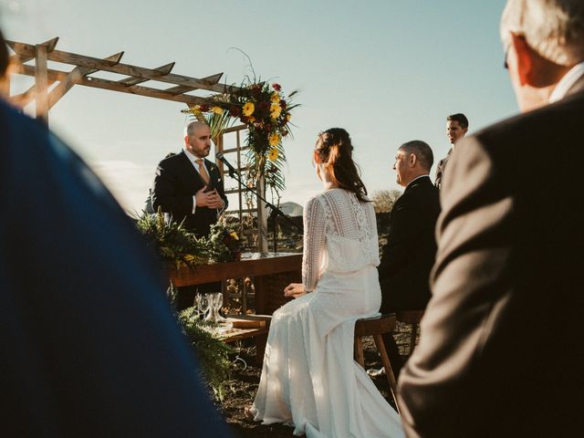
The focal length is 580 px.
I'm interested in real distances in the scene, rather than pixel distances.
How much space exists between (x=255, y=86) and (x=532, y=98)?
6.48 meters

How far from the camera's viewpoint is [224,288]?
744 cm

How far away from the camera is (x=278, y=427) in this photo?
404cm

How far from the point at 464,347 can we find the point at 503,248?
0.56 ft

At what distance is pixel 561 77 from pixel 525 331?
48cm

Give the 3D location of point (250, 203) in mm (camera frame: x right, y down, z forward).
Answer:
(-727, -279, 10227)

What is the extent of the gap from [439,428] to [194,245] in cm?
359

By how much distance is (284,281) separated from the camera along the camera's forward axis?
641cm

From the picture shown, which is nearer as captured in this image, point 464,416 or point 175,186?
point 464,416

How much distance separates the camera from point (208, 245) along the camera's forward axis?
4848mm

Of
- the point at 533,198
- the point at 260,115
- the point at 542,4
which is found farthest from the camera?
the point at 260,115

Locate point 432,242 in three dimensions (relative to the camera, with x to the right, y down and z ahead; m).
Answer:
(1.10, 0.18, 4.58)

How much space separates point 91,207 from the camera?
1.53 feet

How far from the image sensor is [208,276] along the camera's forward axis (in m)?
4.66

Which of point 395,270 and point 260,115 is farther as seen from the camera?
point 260,115

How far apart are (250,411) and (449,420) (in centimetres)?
348

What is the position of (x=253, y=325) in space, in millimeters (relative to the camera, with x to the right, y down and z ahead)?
(-356, 976, 5367)

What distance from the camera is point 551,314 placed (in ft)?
2.96

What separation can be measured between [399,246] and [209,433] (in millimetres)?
4246

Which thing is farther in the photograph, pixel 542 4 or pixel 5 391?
pixel 542 4

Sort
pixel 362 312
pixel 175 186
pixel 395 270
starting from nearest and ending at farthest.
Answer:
pixel 362 312 < pixel 395 270 < pixel 175 186

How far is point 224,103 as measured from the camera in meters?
7.69

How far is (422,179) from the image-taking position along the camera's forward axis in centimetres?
478
